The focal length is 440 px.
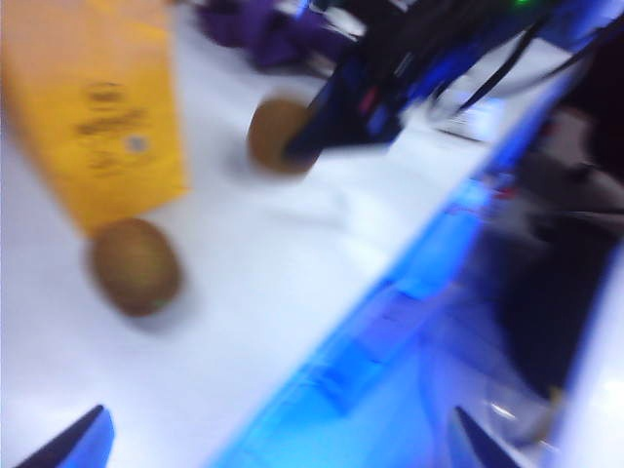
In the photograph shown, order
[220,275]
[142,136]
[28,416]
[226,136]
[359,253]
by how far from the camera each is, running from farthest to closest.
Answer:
[226,136] → [359,253] → [220,275] → [142,136] → [28,416]

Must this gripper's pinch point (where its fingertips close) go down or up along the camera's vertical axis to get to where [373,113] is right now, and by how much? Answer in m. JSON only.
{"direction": "up", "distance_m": 0.117}

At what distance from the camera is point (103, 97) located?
0.922ft

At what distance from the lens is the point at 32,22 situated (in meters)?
0.226

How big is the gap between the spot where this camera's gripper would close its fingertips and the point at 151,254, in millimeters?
230

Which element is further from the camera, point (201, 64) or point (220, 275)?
point (201, 64)

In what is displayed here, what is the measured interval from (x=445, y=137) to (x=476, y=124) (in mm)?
41

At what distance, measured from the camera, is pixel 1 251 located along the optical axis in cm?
33.7

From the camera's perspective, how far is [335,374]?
890 mm

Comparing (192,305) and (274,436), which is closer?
(192,305)

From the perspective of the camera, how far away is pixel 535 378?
3.576 ft

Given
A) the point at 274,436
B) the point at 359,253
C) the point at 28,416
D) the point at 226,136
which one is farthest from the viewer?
the point at 274,436

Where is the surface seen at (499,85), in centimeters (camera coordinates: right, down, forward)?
(22.7, -19.0, 56.4)

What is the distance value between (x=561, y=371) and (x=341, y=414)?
508 mm

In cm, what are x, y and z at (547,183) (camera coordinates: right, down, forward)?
(80.1, -18.2, 156.9)

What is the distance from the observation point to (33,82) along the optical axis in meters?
0.246

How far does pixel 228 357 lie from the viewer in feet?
1.031

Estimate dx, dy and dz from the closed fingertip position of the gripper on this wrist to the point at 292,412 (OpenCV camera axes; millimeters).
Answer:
(-54, 360, 898)

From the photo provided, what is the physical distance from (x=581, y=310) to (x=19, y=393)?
3.332 feet

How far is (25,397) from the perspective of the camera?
11.08 inches

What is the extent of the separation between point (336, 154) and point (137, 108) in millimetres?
208

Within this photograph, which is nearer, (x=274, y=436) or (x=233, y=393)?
(x=233, y=393)

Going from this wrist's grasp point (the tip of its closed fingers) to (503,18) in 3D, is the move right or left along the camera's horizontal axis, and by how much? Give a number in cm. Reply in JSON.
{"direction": "right", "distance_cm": 12.1}

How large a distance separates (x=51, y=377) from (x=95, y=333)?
37mm

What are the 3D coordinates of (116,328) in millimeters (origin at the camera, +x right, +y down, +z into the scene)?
(-145, 66, 316)

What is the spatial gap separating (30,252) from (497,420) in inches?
41.45

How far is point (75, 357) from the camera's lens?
0.300m
